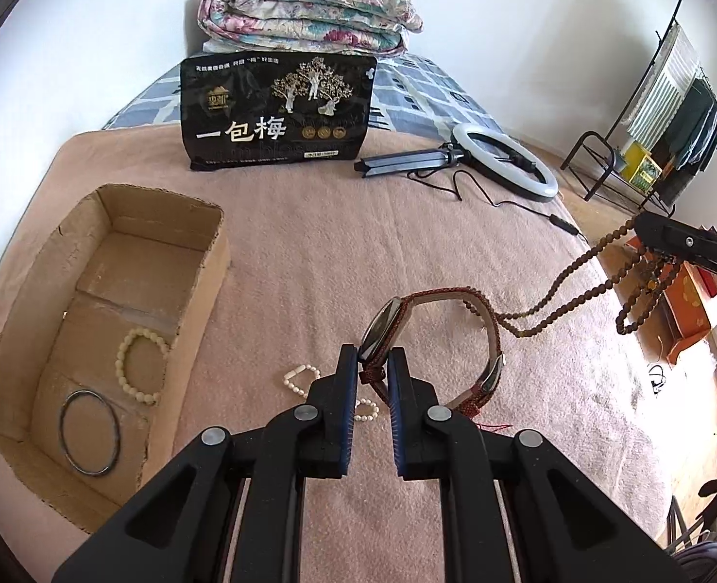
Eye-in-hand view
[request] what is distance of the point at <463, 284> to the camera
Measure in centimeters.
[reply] It's 31.0 centimeters away.
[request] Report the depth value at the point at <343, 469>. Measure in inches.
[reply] Depth: 2.6 inches.
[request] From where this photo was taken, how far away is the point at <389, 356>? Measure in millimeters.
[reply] About 111 millimeters.
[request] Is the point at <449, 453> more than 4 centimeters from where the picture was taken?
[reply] yes
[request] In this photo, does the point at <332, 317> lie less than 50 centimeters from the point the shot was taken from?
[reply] yes
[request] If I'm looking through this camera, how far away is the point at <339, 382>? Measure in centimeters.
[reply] 9.5 centimeters, roughly.
